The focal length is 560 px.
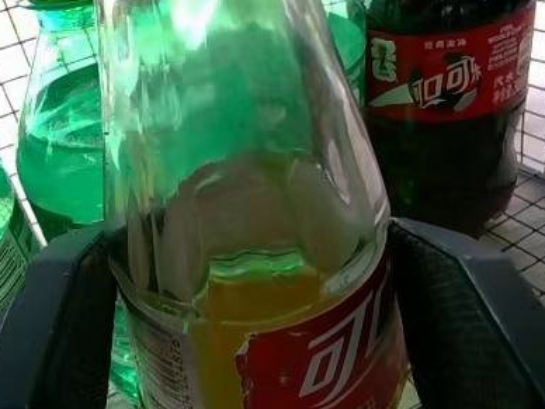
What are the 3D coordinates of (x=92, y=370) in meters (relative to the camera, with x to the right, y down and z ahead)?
(-0.026, 0.025, 0.079)

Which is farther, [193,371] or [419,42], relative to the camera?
[419,42]

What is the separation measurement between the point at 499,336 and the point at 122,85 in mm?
61

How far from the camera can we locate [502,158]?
22.6 centimetres

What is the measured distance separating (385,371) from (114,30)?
71 millimetres

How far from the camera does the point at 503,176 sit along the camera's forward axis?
23.1cm

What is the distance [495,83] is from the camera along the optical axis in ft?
0.679

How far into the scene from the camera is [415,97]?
20.9 cm

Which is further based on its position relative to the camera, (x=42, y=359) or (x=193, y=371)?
(x=193, y=371)

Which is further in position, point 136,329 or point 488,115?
point 488,115

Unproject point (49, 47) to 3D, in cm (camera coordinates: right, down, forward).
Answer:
(-5.1, -3.6, 12.3)

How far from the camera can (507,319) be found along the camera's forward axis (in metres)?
0.069

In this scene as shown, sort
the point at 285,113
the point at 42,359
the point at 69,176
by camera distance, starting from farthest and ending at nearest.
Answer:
the point at 69,176 > the point at 285,113 > the point at 42,359

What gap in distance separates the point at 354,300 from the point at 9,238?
93mm

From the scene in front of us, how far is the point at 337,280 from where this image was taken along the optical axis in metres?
0.082

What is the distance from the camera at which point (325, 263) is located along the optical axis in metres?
0.082

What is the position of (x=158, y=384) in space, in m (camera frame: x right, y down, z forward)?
(-0.019, 0.031, 0.093)

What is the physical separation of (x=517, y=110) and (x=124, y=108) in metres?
0.180

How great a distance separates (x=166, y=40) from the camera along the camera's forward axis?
7.7 cm

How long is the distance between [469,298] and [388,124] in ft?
0.499

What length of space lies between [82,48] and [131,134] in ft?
0.172

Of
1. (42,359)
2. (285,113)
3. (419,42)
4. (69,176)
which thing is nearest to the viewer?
(42,359)

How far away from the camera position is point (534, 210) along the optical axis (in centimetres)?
27.4
